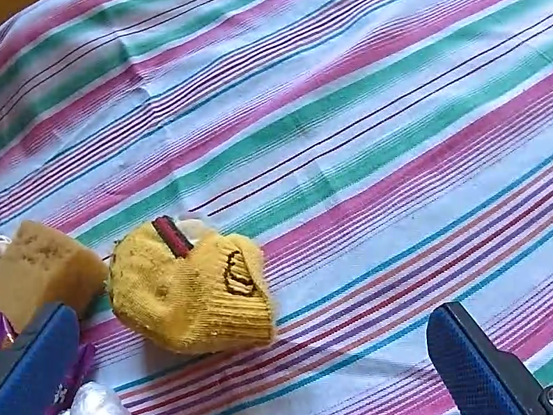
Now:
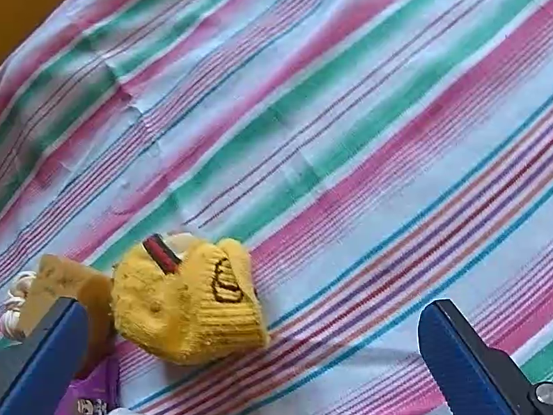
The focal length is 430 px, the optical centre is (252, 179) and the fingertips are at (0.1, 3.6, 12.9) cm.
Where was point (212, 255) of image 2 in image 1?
[224, 246]
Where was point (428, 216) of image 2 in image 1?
[436, 241]
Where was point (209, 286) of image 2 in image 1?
[220, 276]
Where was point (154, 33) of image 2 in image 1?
[176, 21]
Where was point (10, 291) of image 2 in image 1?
out of view
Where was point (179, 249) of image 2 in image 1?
[190, 235]
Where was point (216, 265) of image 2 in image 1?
[228, 257]
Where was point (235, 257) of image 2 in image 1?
[247, 252]
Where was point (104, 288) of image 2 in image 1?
[91, 264]
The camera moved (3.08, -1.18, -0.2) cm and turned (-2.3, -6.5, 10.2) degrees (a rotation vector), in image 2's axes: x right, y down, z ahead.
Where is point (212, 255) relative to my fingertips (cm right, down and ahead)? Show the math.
Match in image 1: (224, 246)
Lens distortion: small
Corrected for the turn = (224, 246) rotated by (2.3, 6.5, -10.2) degrees = (283, 228)
Parallax in x = 283 - 212 = 71 px
Pixels from centre = 283 - 252 = 31 px
Depth = (focal length * move right - pixels from centre * move ahead) / parallax = (430 * 3.08 - 31 * (-0.2)) / 71 = (1324.4 - (-6.2)) / 71 = 1330.6 / 71 = 18.7 cm
Right of the camera = (x - centre x) * depth / focal length = (212 - 252) * 18.7 / 430 = -1.7 cm
Down from the camera = (y - centre y) * depth / focal length = (255 - 179) * 18.7 / 430 = 3.3 cm
Offset = (right, down, depth) - fingertips = (-1.7, 3.3, 18.7) - (0.1, 3.6, 12.9) = (-1.8, -0.3, 5.8) cm
Is that point where the fingertips would close? no
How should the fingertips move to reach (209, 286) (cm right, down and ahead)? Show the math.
Match in image 1: (220, 276)
Lens distortion: small
Corrected for the turn = (220, 276) rotated by (2.3, 6.5, -10.2) degrees = (285, 258)
Parallax in x = 285 - 209 = 76 px
Pixels from centre = 285 - 252 = 33 px
Depth = (focal length * move right - pixels from centre * move ahead) / parallax = (430 * 3.08 - 33 * (-0.2)) / 76 = (1324.4 - (-6.6)) / 76 = 1331 / 76 = 17.5 cm
Right of the camera = (x - centre x) * depth / focal length = (209 - 252) * 17.5 / 430 = -1.8 cm
Down from the camera = (y - centre y) * depth / focal length = (286 - 179) * 17.5 / 430 = 4.4 cm
Offset = (right, down, depth) - fingertips = (-1.8, 4.4, 17.5) - (0.1, 3.6, 12.9) = (-1.9, 0.8, 4.6) cm
Is that point where the fingertips would close? no
